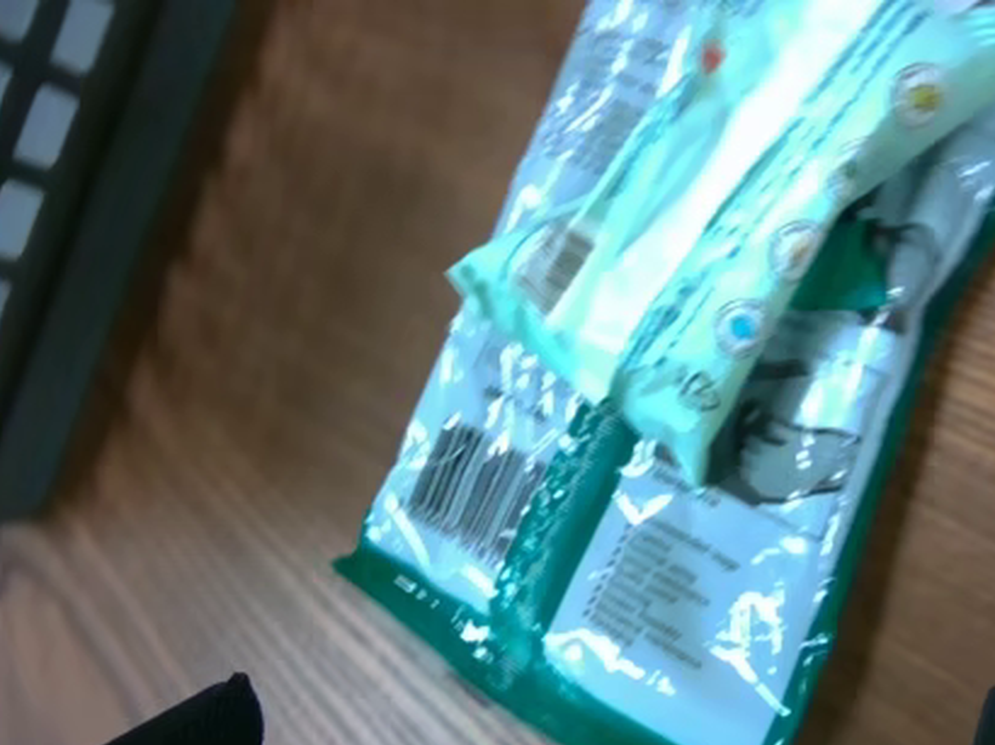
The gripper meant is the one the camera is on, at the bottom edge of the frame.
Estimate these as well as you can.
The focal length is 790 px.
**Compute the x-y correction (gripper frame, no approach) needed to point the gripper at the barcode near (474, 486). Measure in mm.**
40 to the left, 33 down

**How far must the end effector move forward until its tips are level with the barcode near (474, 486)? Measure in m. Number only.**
0.123

